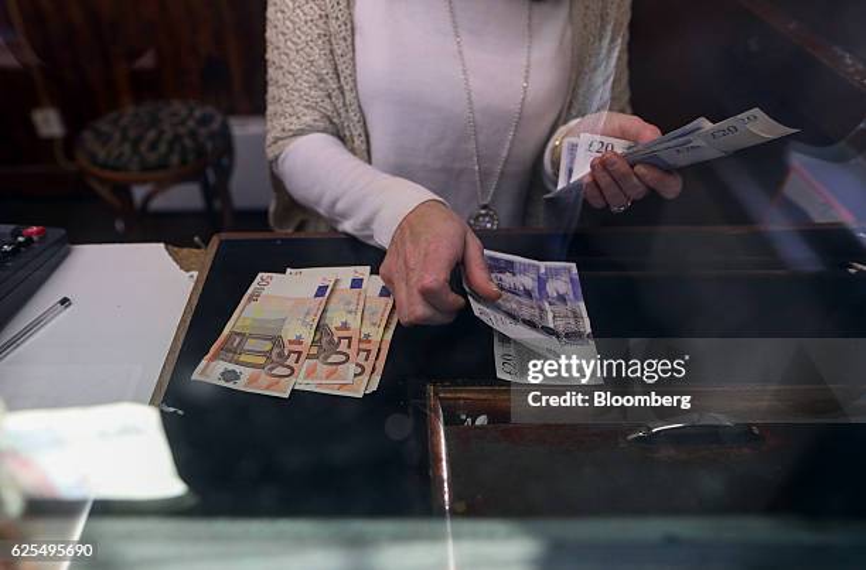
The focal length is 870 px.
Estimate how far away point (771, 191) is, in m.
0.878
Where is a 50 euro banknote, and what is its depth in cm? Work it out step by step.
Position in the image: (269, 333)
Opposite edges: (225, 386), (323, 269)
Apparent size = √((323 - 225)² + (386 - 269)²) = 153 px
Actual size ≈ 12.3 cm
Depth = focal length · actual size / apparent size = 870 · 12.3 / 153 = 69.9 cm
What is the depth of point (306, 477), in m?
0.586
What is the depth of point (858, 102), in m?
0.824
